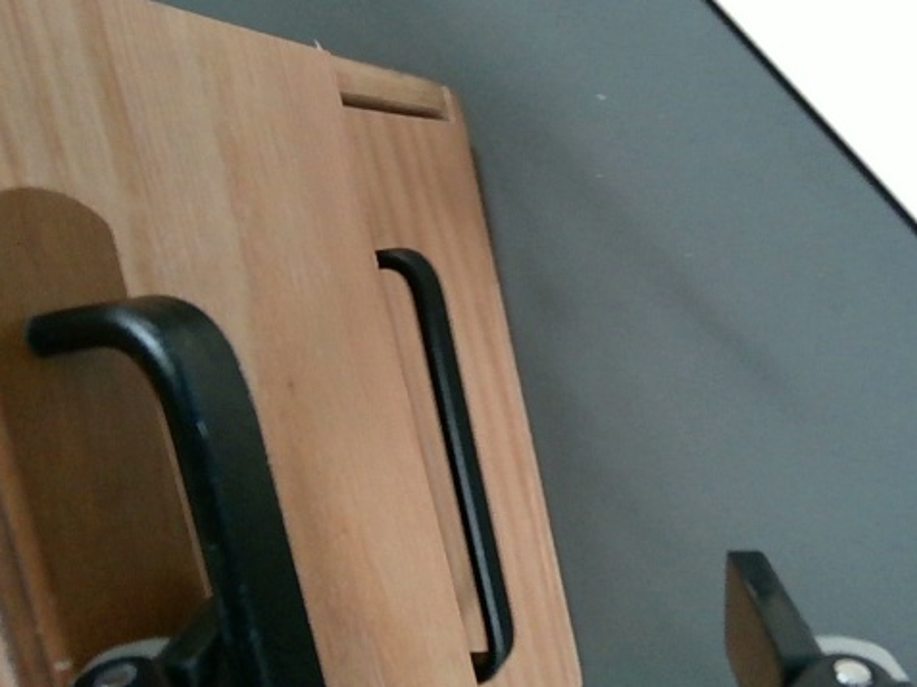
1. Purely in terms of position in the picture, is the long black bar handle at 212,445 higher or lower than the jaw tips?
Higher
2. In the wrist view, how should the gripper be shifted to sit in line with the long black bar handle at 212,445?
1.6 inches to the left, then 1.5 inches up
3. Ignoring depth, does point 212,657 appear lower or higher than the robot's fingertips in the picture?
Lower
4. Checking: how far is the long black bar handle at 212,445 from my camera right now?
Around 4.3 inches
